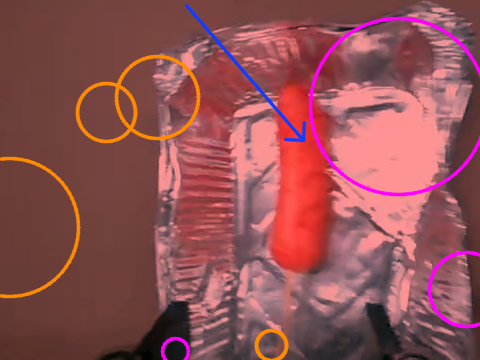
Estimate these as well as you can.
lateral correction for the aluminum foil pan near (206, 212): 1.7in left
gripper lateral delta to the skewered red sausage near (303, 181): 0.4in right
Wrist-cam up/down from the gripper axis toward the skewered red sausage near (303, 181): Up
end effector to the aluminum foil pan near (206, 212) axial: 2.7in
